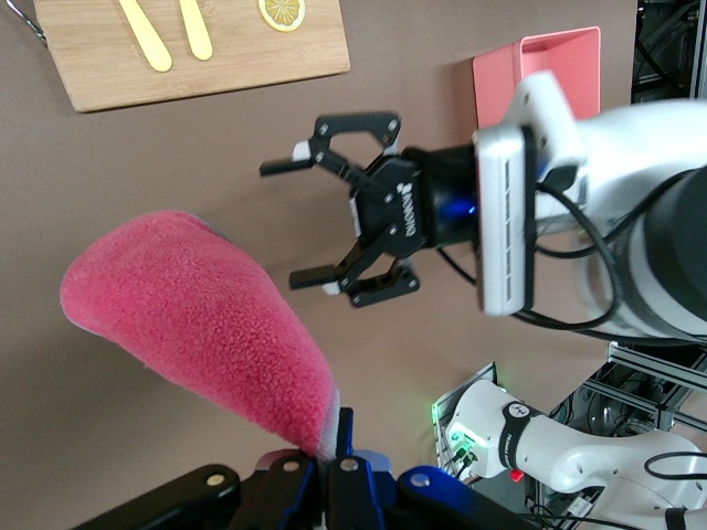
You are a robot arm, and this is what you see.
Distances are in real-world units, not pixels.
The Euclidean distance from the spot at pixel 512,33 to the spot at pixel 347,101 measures 15.8 inches.
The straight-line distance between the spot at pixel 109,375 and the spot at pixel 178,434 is 4.7 inches.
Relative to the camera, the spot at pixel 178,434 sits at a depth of 21.4 inches.
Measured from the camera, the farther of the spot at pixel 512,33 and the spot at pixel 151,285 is the spot at pixel 512,33.
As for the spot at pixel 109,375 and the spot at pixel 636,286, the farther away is the spot at pixel 109,375.
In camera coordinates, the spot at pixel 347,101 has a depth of 23.8 inches.
